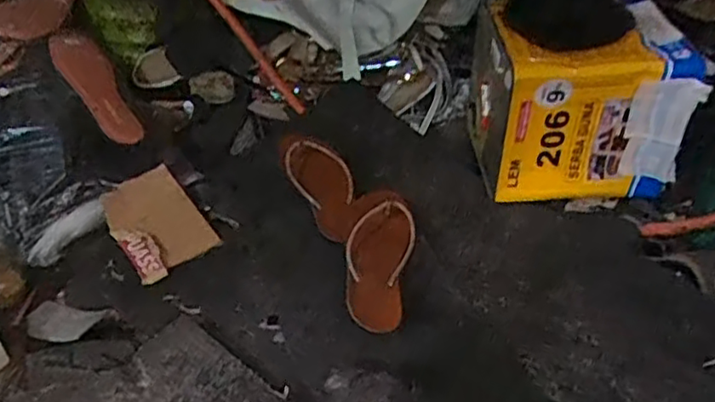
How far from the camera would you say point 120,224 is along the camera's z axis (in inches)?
33.85

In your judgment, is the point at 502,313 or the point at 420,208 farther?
the point at 420,208

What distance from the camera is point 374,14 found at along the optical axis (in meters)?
1.147

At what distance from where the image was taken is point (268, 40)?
114.5 centimetres

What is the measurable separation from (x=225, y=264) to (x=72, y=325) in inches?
7.86

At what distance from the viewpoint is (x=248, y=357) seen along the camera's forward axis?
754mm

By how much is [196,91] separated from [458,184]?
476 mm

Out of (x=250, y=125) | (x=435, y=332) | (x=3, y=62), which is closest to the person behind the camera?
(x=435, y=332)

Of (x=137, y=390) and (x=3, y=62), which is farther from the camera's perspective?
(x=3, y=62)

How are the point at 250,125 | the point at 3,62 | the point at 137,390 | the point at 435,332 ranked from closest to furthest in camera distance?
the point at 137,390, the point at 435,332, the point at 3,62, the point at 250,125

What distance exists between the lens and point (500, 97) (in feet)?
2.946

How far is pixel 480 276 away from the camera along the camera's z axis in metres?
0.877

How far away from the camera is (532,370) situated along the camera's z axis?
767 mm

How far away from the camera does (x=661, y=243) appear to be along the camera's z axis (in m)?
0.916

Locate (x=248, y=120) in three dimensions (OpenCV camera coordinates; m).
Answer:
(-0.184, -0.136, 1.100)

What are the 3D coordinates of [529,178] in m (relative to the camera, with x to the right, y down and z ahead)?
(0.250, -0.033, 0.941)

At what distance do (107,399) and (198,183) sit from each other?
0.387 metres

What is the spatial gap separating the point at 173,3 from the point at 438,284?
69.4cm

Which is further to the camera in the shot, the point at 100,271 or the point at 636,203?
the point at 636,203

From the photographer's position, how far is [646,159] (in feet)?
3.113

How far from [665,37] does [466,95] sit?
11.94 inches

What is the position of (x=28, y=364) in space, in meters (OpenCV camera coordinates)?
(-0.367, 0.183, 0.724)

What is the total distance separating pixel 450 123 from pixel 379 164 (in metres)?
0.178
